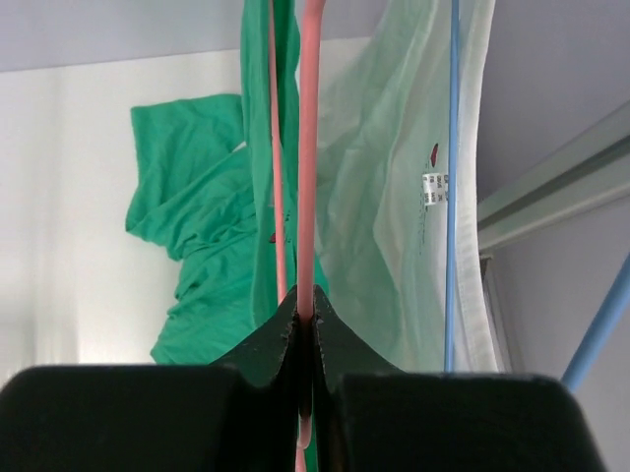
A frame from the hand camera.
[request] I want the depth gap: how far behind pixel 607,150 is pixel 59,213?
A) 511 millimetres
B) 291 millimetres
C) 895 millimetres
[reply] B) 291 millimetres
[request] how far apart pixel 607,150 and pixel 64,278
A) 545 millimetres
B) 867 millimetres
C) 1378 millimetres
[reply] A) 545 millimetres
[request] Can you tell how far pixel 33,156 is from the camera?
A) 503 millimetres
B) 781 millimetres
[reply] A) 503 millimetres
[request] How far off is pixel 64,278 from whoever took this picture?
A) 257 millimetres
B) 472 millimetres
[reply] B) 472 millimetres
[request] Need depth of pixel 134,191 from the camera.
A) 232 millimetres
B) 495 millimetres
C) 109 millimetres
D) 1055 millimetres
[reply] B) 495 millimetres
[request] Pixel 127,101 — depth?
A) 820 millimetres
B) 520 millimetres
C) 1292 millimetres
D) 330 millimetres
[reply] B) 520 millimetres
